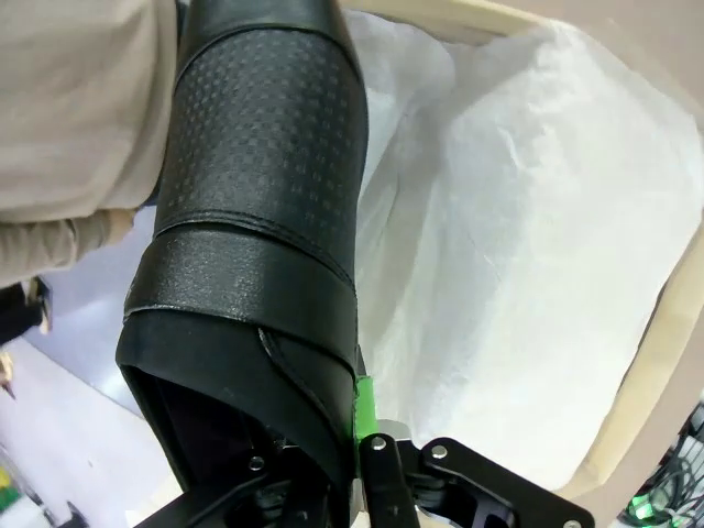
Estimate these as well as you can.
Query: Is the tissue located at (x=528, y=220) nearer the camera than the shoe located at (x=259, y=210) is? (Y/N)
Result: N
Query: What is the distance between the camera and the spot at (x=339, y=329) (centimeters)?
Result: about 10.5 cm
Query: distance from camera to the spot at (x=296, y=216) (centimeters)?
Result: about 10.1 cm
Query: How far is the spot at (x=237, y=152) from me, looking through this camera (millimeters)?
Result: about 100 mm
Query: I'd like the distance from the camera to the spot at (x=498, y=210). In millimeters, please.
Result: about 194 mm
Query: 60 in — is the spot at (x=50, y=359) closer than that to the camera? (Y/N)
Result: N
